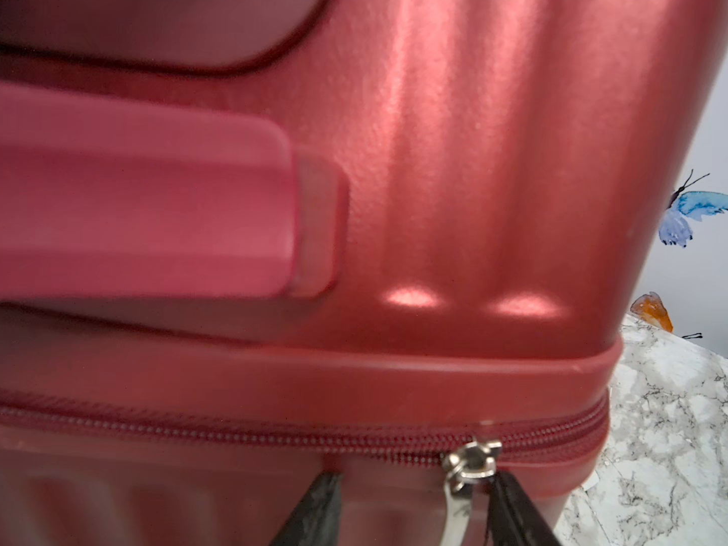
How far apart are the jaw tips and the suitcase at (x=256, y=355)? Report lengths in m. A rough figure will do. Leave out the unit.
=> 0.05
